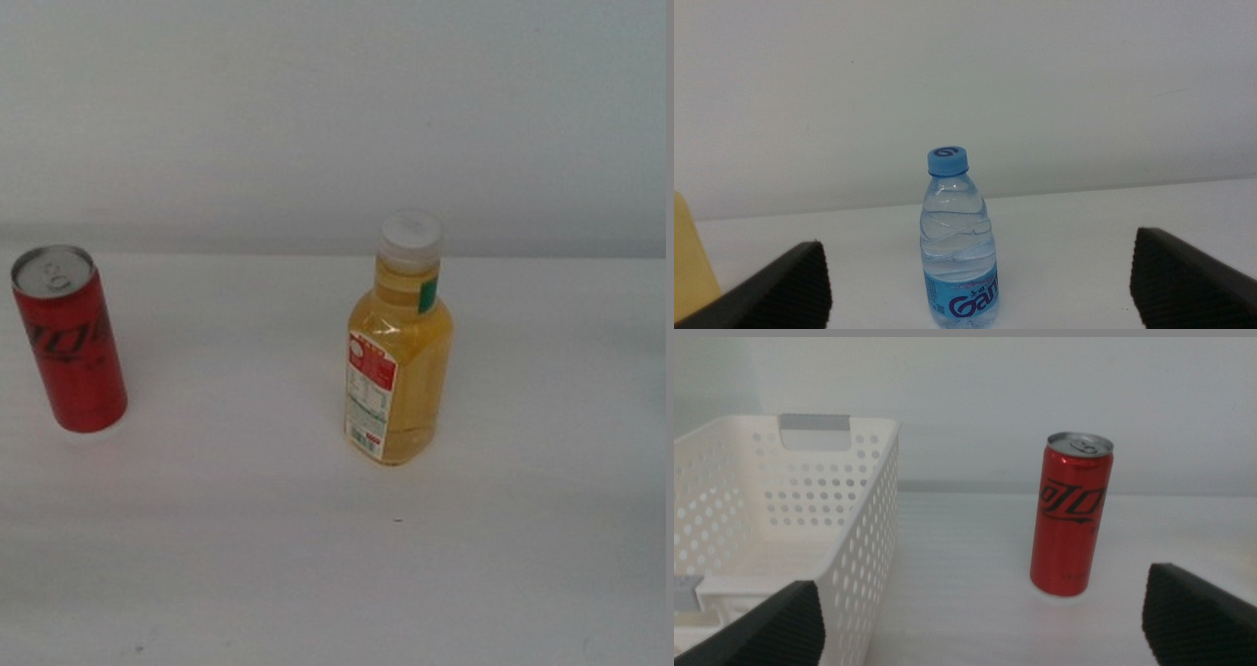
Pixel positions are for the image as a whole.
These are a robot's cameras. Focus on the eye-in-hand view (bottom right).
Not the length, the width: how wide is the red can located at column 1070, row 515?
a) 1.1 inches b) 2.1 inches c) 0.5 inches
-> b
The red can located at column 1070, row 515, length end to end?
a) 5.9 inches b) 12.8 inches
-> a
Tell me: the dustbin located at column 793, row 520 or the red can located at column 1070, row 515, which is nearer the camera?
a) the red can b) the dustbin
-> a
